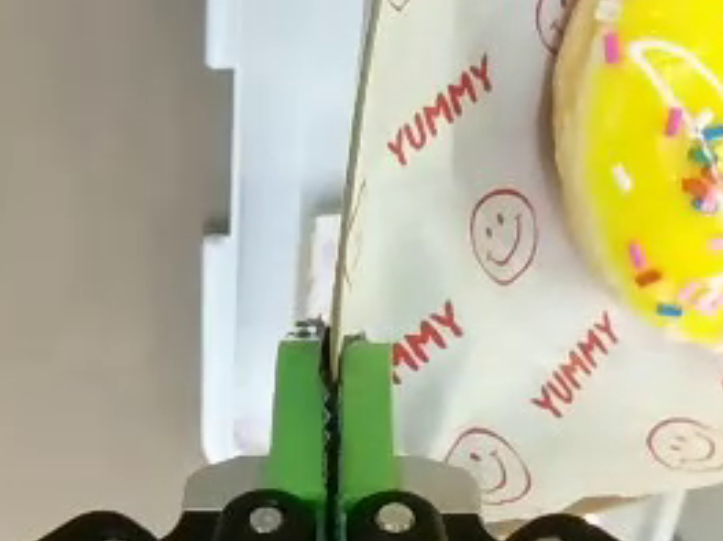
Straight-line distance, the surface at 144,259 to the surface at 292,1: 6.9 inches.
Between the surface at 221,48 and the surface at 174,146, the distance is 2.9 inches.
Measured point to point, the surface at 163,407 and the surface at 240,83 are 8.8 inches apart.
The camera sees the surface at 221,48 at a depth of 19.3 inches.
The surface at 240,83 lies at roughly 20.0 inches from the camera.
